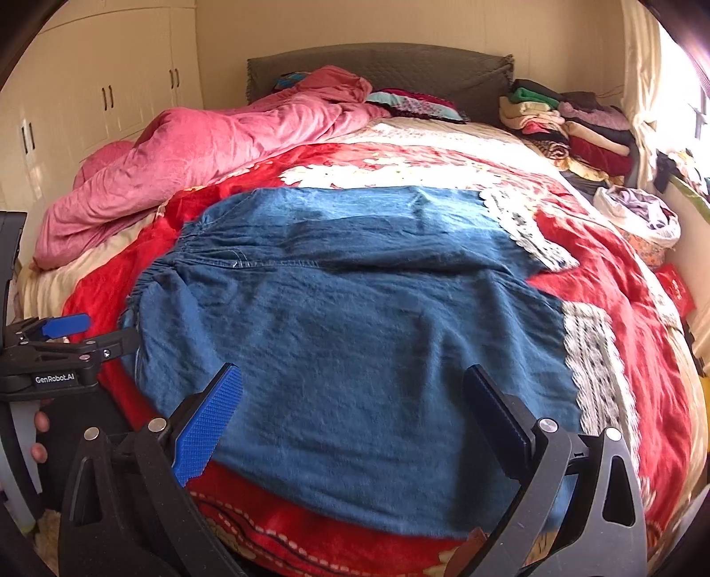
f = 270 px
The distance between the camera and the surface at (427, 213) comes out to 0.32 meters.
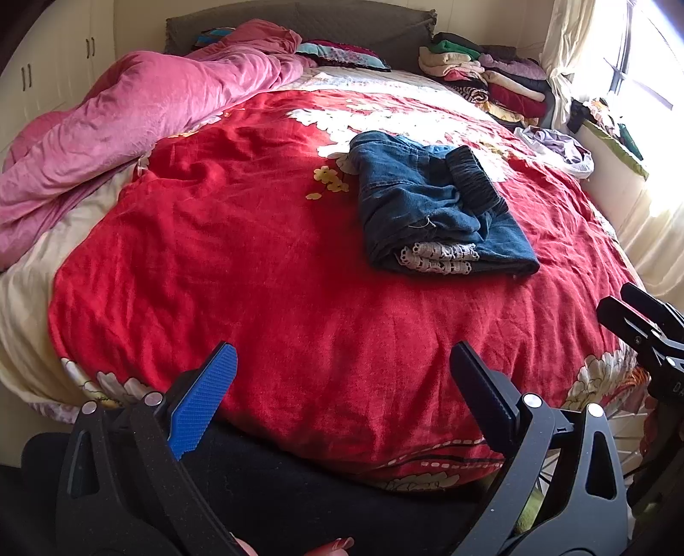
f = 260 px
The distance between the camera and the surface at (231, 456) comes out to 0.13 meters.
